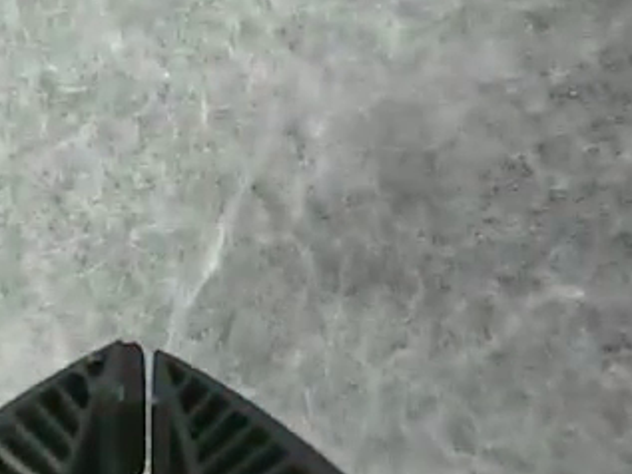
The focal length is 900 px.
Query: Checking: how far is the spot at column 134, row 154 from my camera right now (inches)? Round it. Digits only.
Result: 7
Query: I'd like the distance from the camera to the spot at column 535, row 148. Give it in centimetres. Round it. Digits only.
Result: 18
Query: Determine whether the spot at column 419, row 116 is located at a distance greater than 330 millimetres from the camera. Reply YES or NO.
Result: NO
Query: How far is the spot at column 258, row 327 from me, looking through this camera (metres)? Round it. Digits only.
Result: 0.18
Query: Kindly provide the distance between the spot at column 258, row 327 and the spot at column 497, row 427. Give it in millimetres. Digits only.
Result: 49
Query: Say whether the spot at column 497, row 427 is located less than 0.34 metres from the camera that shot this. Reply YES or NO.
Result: YES
